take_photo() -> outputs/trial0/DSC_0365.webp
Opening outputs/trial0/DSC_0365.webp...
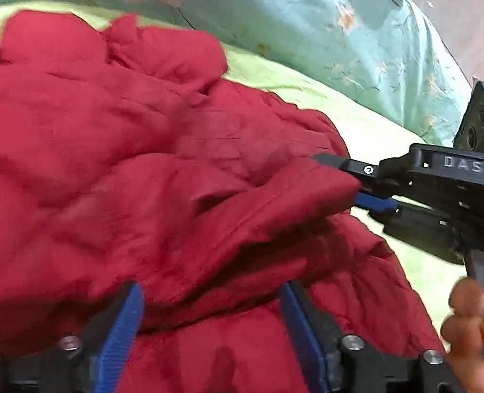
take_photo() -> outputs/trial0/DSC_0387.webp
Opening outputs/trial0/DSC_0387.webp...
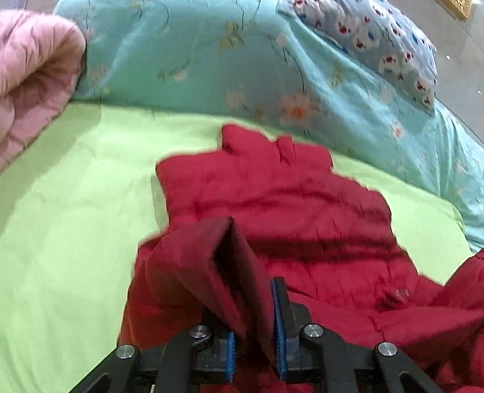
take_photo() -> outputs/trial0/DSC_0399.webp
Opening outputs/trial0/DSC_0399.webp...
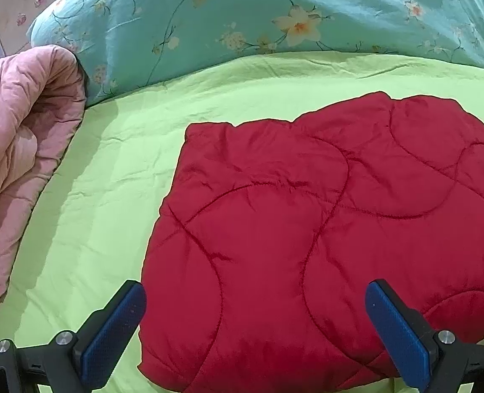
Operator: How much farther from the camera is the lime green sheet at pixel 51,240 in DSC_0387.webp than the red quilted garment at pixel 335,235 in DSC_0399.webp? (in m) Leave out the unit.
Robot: 0.069
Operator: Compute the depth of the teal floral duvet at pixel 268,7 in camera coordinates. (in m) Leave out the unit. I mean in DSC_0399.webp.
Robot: 0.443
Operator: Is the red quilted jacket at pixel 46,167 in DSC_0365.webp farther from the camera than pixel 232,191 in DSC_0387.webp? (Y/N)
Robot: N.
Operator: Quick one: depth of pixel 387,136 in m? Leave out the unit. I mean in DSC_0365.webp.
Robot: 0.594
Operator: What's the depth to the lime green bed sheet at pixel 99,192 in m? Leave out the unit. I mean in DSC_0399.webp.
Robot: 0.408
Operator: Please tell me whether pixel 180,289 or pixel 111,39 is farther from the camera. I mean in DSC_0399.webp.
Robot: pixel 111,39
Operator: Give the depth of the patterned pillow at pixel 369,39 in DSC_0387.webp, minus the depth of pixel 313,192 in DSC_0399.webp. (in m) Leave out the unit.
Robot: 0.231
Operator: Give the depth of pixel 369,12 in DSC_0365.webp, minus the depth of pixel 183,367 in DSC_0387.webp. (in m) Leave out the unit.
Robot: 0.385
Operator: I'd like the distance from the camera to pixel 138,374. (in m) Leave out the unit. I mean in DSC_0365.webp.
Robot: 0.120
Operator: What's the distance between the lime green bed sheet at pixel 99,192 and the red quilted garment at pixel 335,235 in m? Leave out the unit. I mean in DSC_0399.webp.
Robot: 0.391
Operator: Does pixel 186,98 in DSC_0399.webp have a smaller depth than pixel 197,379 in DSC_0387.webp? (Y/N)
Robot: N.
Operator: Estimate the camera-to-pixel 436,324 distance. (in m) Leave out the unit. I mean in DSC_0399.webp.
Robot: 0.124
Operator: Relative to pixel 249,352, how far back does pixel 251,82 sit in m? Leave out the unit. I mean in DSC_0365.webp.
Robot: 0.242
